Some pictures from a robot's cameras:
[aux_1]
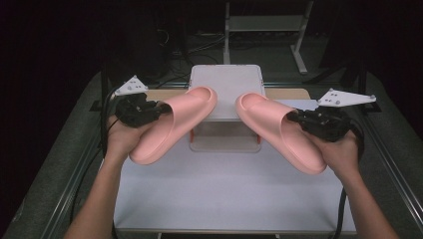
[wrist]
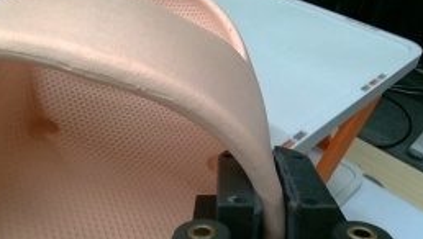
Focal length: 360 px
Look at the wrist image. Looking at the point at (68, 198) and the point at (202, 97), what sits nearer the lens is the point at (202, 97).
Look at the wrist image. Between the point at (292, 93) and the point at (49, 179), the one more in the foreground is the point at (49, 179).
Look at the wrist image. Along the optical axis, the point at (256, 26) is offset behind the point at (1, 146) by 201mm.
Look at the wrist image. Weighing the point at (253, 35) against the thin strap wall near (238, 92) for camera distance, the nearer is the thin strap wall near (238, 92).
